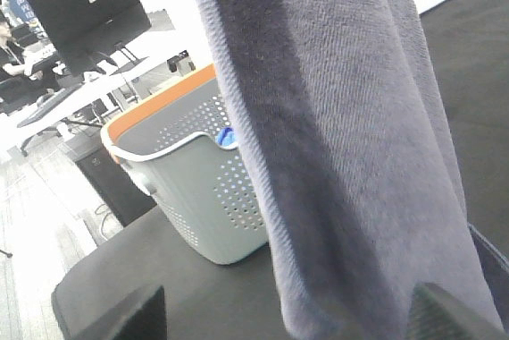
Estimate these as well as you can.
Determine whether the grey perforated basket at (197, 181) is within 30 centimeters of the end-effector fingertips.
Nope.

